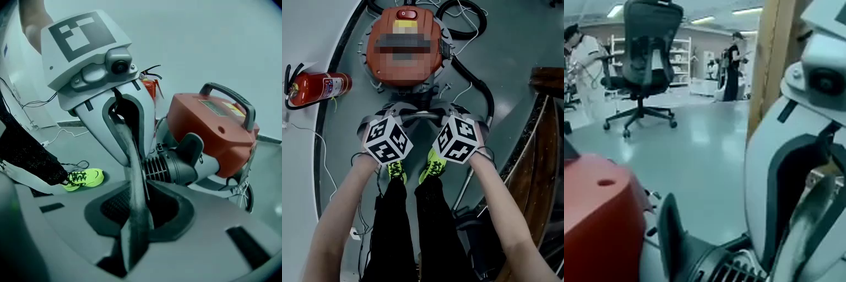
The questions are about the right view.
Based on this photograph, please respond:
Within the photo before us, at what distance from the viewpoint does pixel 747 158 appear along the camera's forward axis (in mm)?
136

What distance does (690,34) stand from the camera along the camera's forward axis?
234.03 inches

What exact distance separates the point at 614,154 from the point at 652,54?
2.633 feet

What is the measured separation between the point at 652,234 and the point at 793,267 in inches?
3.92

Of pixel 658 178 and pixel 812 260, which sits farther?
pixel 658 178

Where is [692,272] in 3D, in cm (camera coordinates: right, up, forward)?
(-1.2, -7.7, 10.1)

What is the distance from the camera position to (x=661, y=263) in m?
0.106

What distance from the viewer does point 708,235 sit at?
607 mm

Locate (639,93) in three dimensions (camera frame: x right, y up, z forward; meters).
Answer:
(-0.531, 0.395, 1.681)

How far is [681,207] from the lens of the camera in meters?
0.765

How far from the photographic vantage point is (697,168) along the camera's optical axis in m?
1.091

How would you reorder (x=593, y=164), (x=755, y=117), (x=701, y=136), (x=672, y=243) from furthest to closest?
1. (x=701, y=136)
2. (x=755, y=117)
3. (x=593, y=164)
4. (x=672, y=243)

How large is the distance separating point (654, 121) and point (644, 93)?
1.436 ft

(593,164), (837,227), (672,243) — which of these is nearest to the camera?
(837,227)

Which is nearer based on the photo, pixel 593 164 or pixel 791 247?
pixel 791 247

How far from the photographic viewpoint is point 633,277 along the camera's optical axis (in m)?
0.103

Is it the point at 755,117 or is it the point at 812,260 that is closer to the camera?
the point at 812,260

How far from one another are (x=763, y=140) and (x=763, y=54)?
80.1 cm

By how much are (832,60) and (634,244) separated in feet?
0.517

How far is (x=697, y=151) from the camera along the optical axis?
130.6cm

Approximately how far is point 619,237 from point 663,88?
5.609ft

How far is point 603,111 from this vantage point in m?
2.350

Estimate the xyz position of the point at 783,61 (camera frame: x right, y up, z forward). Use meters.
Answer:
(0.289, 0.333, 0.752)
